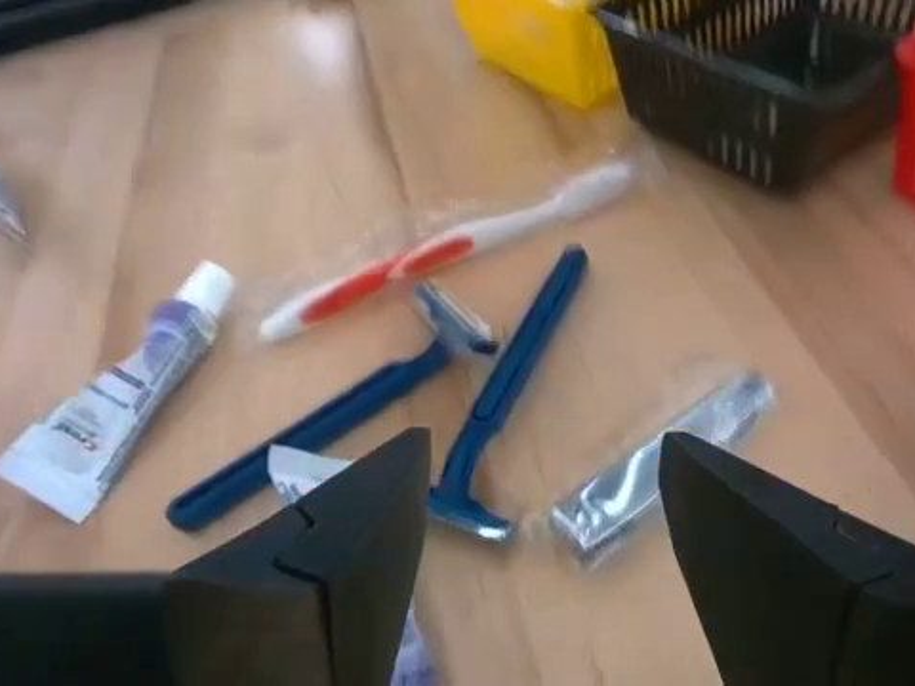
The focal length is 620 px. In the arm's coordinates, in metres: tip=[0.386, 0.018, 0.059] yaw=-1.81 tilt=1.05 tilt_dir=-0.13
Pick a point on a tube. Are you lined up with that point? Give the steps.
Tube: at (61, 464)
Going straight down, the gripper lands at: (586, 583)
Error right in the image ≈ -0.170 m
Error up in the image ≈ 0.043 m
Image right, in the arm's axes = (cos(yaw), sin(yaw)) = (cos(-1.81), sin(-1.81)) = (-0.237, -0.972)
Image up, in the arm's axes = (-sin(yaw), cos(yaw)) = (0.972, -0.237)
Move = error right × image right + error up × image up = -0.170 × (-0.237, -0.972) + 0.043 × (0.972, -0.237) = (0.082, 0.155) m
Goal = tip + move = (0.386, 0.018) + (0.082, 0.155) = (0.468, 0.173) m
Distance to move = √(0.082² + 0.155²) = 0.175 m
Lined up (within 0.02 m)? 0.175 ≥ 0.02, so no
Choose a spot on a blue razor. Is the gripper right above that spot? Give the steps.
Blue razor: at (456, 507)
Going straight down, the gripper lands at: (586, 583)
Error right in the image ≈ -0.033 m
Error up in the image ≈ 0.019 m
Image right, in the arm's axes = (cos(yaw), sin(yaw)) = (cos(-1.81), sin(-1.81)) = (-0.237, -0.972)
Image up, in the arm's axes = (-sin(yaw), cos(yaw)) = (0.972, -0.237)
Move = error right × image right + error up × image up = -0.033 × (-0.237, -0.972) + 0.019 × (0.972, -0.237) = (0.026, 0.028) m
Goal = tip + move = (0.386, 0.018) + (0.026, 0.028) = (0.412, 0.046) m
Distance to move = √(0.026² + 0.028²) = 0.038 m
Lined up (within 0.02 m)? 0.038 ≥ 0.02, so no
